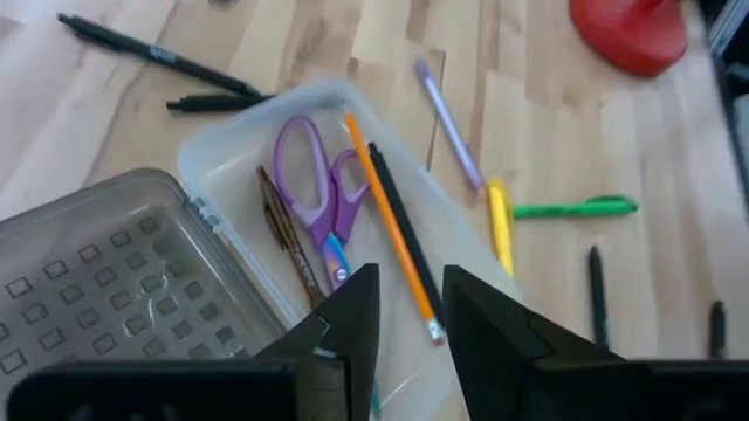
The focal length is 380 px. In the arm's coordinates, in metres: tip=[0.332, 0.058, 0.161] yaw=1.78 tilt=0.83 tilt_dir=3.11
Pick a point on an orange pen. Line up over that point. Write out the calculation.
Orange pen: pixel (393, 229)
Where the gripper would land: (336, 343)
Gap right in the picture ~ 0.036 m
Gap up in the picture ~ 0.078 m
Picture right, in the arm's axes = (cos(yaw), sin(yaw)) = (cos(1.78), sin(1.78)) = (-0.208, 0.978)
Picture up, in the arm's axes = (-sin(yaw), cos(yaw)) = (-0.978, -0.208)
Move = gap right * picture right + gap up * picture up = 0.036 * (-0.208, 0.978) + 0.078 * (-0.978, -0.208) = (-0.084, 0.019) m
Target = tip + move = (0.332, 0.058) + (-0.084, 0.019) = (0.248, 0.077) m
Length of the move = sqrt((-0.084)**2 + 0.019**2) = 0.086 m
Lined up before moving (within 0.02 m)? 0.086 >= 0.02, so no
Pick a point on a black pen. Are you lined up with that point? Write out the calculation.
Black pen: pixel (91, 33)
Where the gripper would land: (336, 343)
Gap right in the picture ~ -0.187 m
Gap up in the picture ~ 0.201 m
Picture right, in the arm's axes = (cos(yaw), sin(yaw)) = (cos(1.78), sin(1.78)) = (-0.208, 0.978)
Picture up, in the arm's axes = (-sin(yaw), cos(yaw)) = (-0.978, -0.208)
Move = gap right * picture right + gap up * picture up = -0.187 * (-0.208, 0.978) + 0.201 * (-0.978, -0.208) = (-0.158, -0.225) m
Target = tip + move = (0.332, 0.058) + (-0.158, -0.225) = (0.174, -0.167) m
Length of the move = sqrt((-0.158)**2 + (-0.225)**2) = 0.275 m
Lined up (within 0.02 m)? 0.275 >= 0.02, so no
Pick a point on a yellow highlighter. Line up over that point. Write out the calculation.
Yellow highlighter: pixel (500, 206)
Where the gripper would land: (336, 343)
Gap right in the picture ~ 0.127 m
Gap up in the picture ~ 0.109 m
Picture right, in the arm's axes = (cos(yaw), sin(yaw)) = (cos(1.78), sin(1.78)) = (-0.208, 0.978)
Picture up, in the arm's axes = (-sin(yaw), cos(yaw)) = (-0.978, -0.208)
Move = gap right * picture right + gap up * picture up = 0.127 * (-0.208, 0.978) + 0.109 * (-0.978, -0.208) = (-0.133, 0.102) m
Target = tip + move = (0.332, 0.058) + (-0.133, 0.102) = (0.199, 0.160) m
Length of the move = sqrt((-0.133)**2 + 0.102**2) = 0.168 m
Lined up before moving (within 0.02 m)? 0.168 >= 0.02, so no
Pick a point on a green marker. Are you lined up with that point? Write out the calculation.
Green marker: pixel (604, 205)
Where the gripper would land: (336, 343)
Gap right in the picture ~ 0.236 m
Gap up in the picture ~ 0.124 m
Picture right, in the arm's axes = (cos(yaw), sin(yaw)) = (cos(1.78), sin(1.78)) = (-0.208, 0.978)
Picture up, in the arm's axes = (-sin(yaw), cos(yaw)) = (-0.978, -0.208)
Move = gap right * picture right + gap up * picture up = 0.236 * (-0.208, 0.978) + 0.124 * (-0.978, -0.208) = (-0.170, 0.205) m
Target = tip + move = (0.332, 0.058) + (-0.170, 0.205) = (0.162, 0.263) m
Length of the move = sqrt((-0.170)**2 + 0.205**2) = 0.266 m
Lined up (within 0.02 m)? 0.266 >= 0.02, so no
